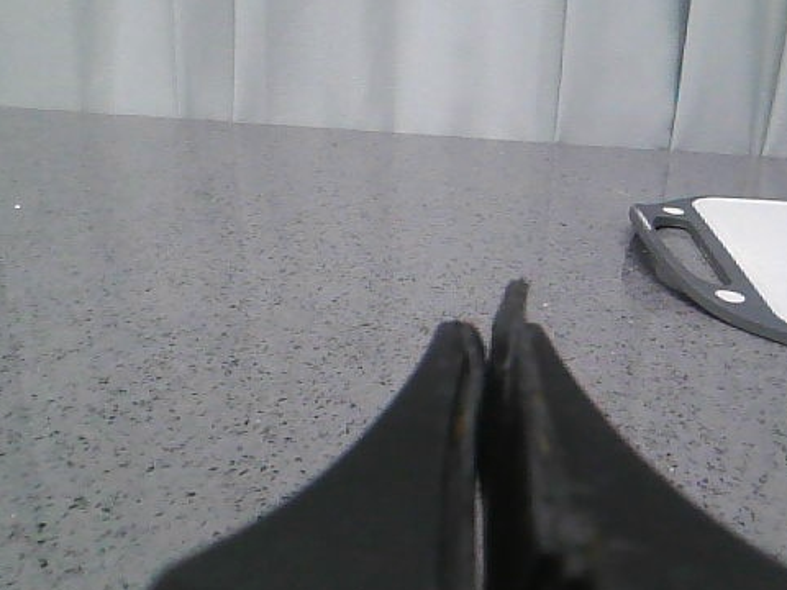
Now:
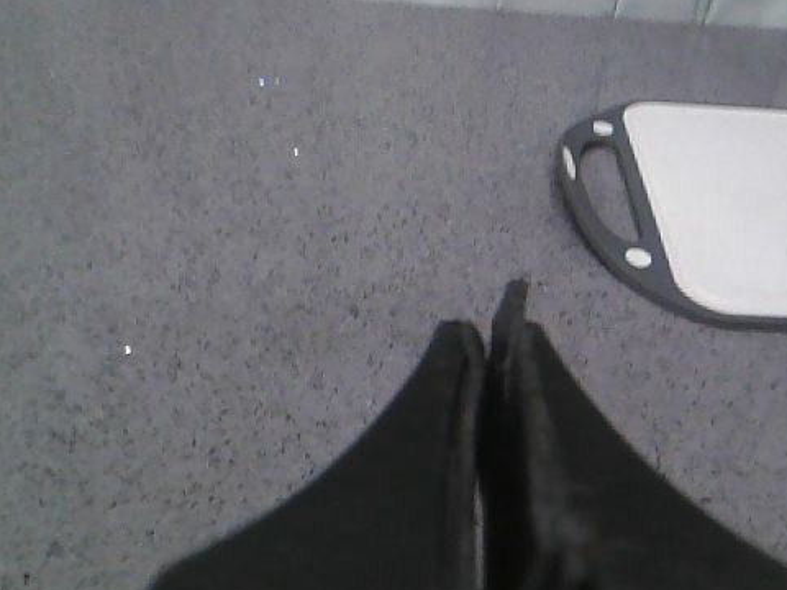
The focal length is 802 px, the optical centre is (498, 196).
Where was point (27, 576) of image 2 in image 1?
[41, 527]
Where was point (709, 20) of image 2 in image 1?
[766, 152]
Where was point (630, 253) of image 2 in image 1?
[720, 293]
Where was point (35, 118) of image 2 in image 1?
[108, 195]
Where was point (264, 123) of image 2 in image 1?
[331, 203]
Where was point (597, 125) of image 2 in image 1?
[667, 209]
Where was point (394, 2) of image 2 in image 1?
[455, 137]
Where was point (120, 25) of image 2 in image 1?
[197, 144]
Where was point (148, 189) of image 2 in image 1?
[213, 240]
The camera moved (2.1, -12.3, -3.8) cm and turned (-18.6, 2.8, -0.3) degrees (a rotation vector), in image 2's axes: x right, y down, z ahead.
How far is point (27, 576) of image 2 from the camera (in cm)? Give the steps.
Same point in image 1: (41, 527)
Lens distortion: small
Corrected for the turn = (41, 527) rotated by (18.6, -2.8, 0.3) degrees = (23, 252)
Shift in y = 252 - 576 = -324 px
Pixels from centre = 252 - 196 = 56 px
Depth = (focal length × move down - pixels from centre × move ahead) / shift = (802 × (-12.3) - 56 × (-3.8)) / (-324) = (-9864.6 - (-212.8)) / (-324) = -9651.8 / (-324) = 29.8 cm
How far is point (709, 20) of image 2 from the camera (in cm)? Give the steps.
Same point in image 1: (766, 152)
Lens distortion: small
Corrected for the turn = (766, 152) rotated by (18.6, -2.8, 0.3) degrees = (742, -119)
Shift in y = -119 - 20 = -139 px
Pixels from centre = -119 - 196 = -315 px
Depth = (focal length × move down - pixels from centre × move ahead) / shift = (802 × (-12.3) - (-315) × (-3.8)) / (-139) = (-9864.6 - 1197) / (-139) = -11061.6 / (-139) = 79.6 cm
